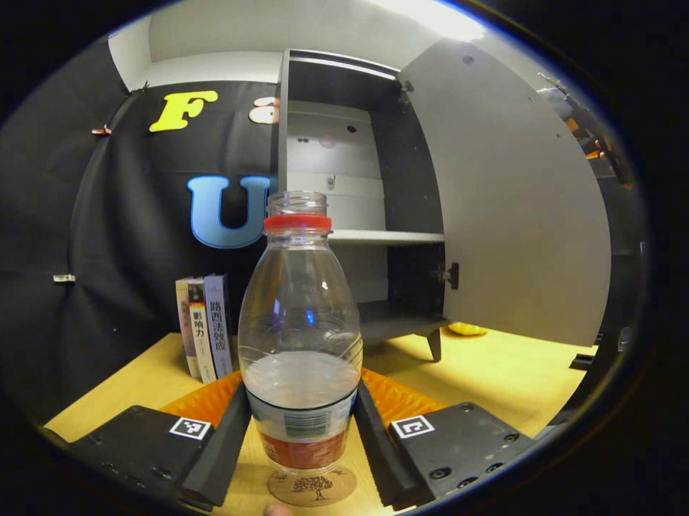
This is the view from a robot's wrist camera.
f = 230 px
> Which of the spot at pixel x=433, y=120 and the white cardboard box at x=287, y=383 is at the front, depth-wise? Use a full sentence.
I don't see any white cardboard box in this image.
> Point to a cabinet, then give the depth in cm.
x=355, y=193, 71.1 cm
